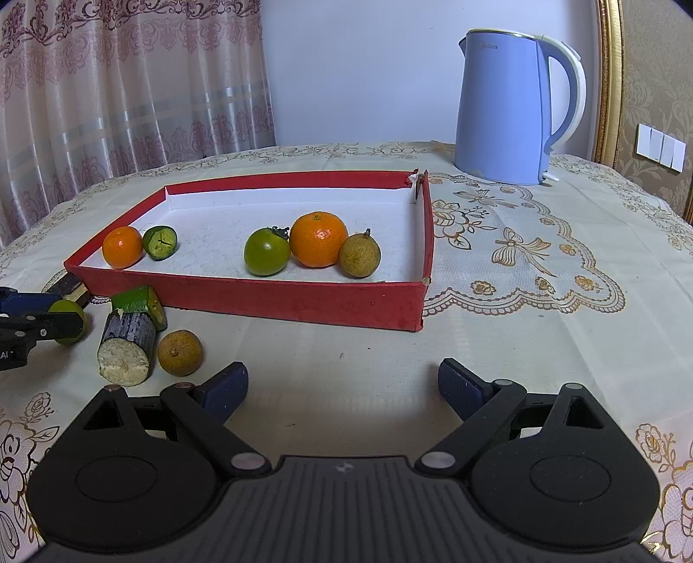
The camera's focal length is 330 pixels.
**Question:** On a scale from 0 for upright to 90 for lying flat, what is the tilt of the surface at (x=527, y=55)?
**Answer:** 1 degree

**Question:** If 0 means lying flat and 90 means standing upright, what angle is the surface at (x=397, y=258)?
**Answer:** 1 degree

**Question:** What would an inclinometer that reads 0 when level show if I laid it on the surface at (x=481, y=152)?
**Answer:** 83 degrees

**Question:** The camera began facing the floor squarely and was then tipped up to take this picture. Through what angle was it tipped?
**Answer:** 54 degrees

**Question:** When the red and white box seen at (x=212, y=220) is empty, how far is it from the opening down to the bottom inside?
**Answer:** 3.1 centimeters

